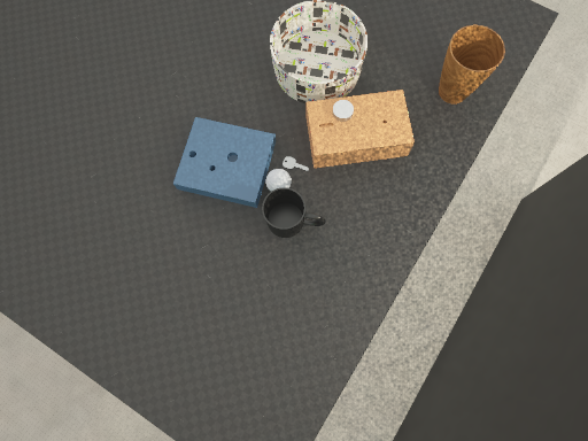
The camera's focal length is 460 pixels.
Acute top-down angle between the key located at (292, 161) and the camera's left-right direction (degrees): 23
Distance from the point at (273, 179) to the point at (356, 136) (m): 0.167
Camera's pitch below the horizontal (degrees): 74
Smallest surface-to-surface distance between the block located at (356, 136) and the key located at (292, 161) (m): 0.010
